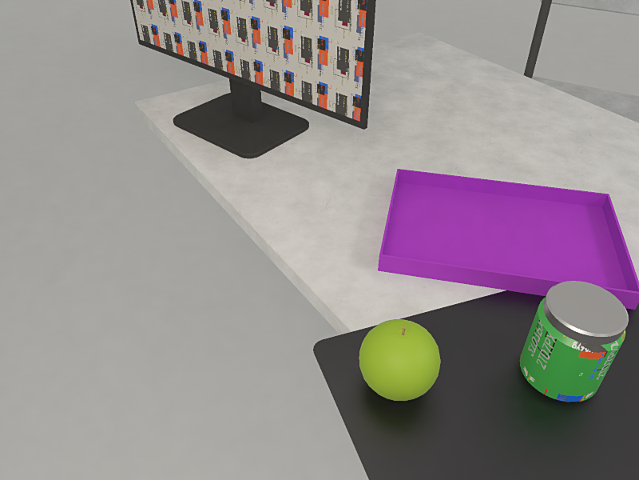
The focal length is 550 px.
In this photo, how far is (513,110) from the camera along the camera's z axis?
1092mm

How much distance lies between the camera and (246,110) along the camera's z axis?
101.2 cm

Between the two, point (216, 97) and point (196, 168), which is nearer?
point (196, 168)

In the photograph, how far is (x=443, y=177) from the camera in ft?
2.803

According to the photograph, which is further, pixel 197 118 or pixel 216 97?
pixel 216 97

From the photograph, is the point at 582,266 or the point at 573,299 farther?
the point at 582,266

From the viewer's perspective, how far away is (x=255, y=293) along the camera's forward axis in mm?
1653

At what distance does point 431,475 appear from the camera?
502mm

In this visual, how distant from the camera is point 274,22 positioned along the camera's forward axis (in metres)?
0.849

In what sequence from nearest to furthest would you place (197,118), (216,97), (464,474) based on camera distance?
(464,474)
(197,118)
(216,97)

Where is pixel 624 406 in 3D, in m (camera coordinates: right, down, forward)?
(0.311, 0.169, 0.561)

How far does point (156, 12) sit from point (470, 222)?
0.700 meters

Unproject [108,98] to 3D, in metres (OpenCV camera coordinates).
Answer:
(-1.042, -0.699, 2.708)

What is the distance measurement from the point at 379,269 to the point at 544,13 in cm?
131.8

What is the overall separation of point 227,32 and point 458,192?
1.542 feet

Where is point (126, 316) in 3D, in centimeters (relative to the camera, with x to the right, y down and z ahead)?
(-55.4, 21.9, 157.6)

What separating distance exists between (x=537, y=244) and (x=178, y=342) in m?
1.050

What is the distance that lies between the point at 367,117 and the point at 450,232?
214mm

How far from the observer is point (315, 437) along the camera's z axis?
1.283 m

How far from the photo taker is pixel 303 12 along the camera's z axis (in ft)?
2.630

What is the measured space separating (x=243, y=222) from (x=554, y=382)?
0.472 meters

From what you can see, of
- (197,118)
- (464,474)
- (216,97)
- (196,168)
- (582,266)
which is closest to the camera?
(464,474)

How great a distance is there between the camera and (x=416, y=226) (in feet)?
2.589
